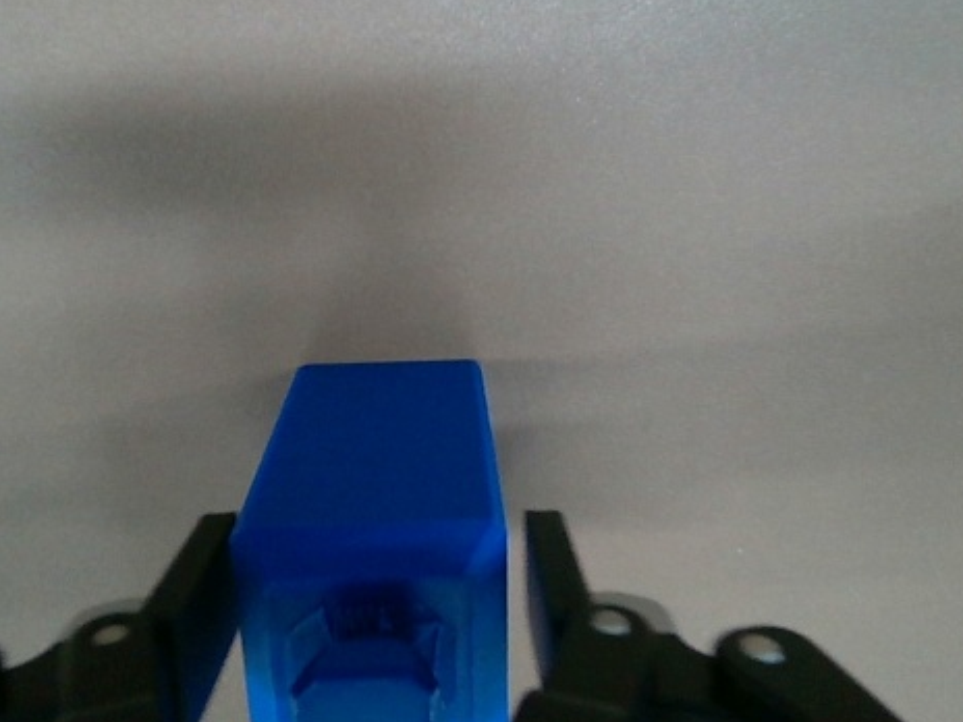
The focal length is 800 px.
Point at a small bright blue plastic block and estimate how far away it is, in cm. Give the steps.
Location: (372, 532)
Endpoints: (233, 558), (505, 555)
Size in pixels = √((505 − 233)² + (558 − 555)²) = 272 px
True size ≈ 4.4 cm
Distance from the camera = focal length × true size / size in pixels = 800 × 4.4 / 272 = 12.9 cm
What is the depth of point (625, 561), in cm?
21.0
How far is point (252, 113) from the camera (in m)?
0.180
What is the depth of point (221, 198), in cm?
18.4
